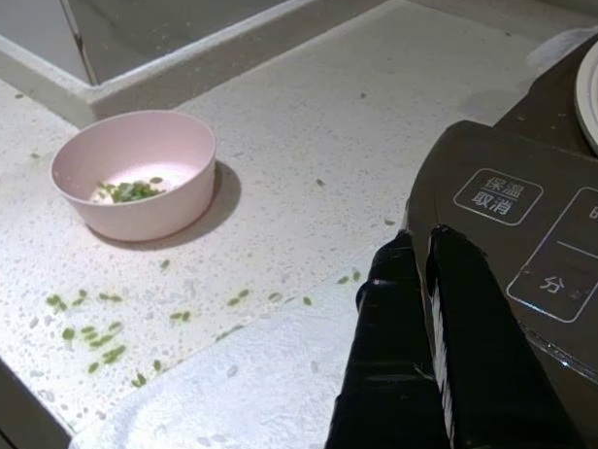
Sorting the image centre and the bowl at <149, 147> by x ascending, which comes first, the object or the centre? the object
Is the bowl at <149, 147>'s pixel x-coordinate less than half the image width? yes
